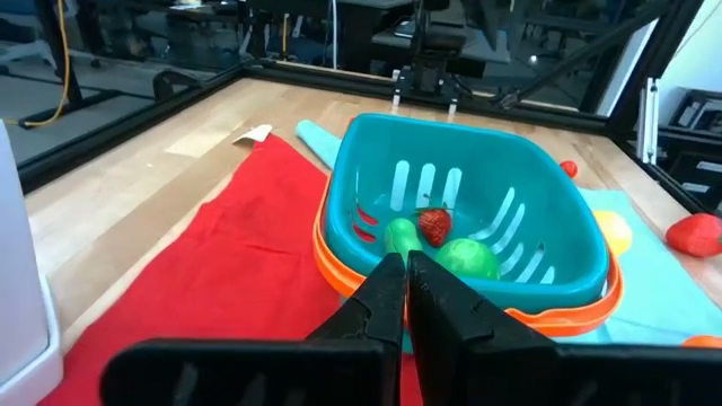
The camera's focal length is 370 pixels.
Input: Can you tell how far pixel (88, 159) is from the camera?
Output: 0.381 metres.
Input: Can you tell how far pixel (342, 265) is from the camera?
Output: 0.174 metres.
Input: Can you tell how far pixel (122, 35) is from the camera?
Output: 3.405 metres.
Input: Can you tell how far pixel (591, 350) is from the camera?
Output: 0.034 metres.
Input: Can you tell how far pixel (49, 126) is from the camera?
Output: 2.139 metres.
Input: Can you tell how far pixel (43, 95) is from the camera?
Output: 2.521 metres.
